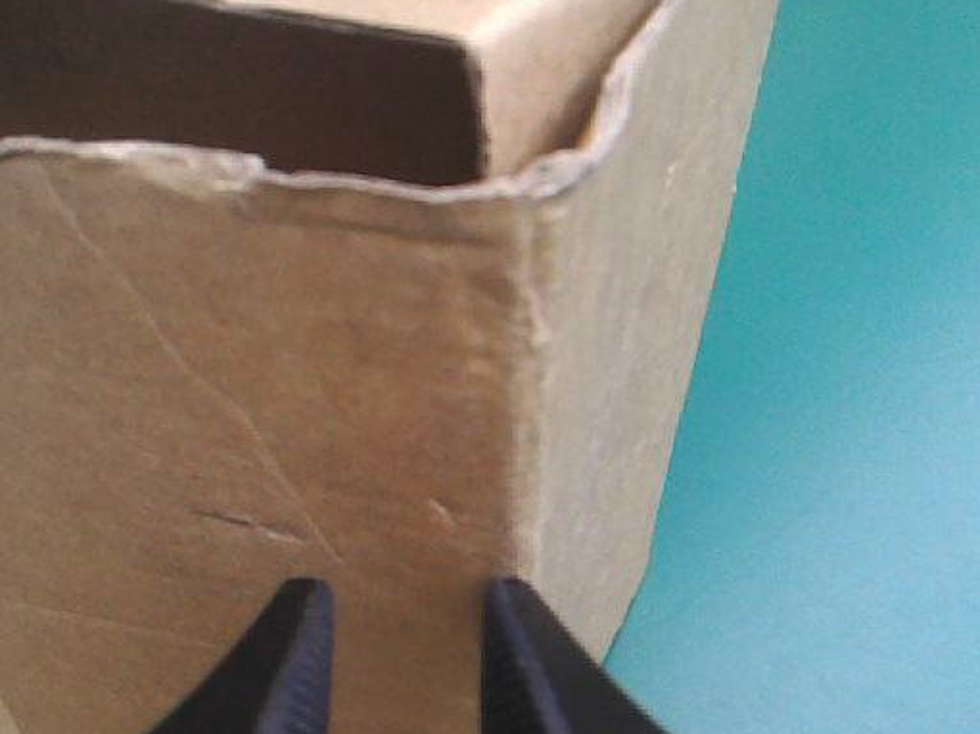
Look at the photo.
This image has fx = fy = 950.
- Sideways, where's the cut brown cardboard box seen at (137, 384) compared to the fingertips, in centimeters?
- Maybe 3.5 centimeters left.
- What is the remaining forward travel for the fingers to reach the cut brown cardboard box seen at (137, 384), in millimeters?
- 12 millimeters forward.
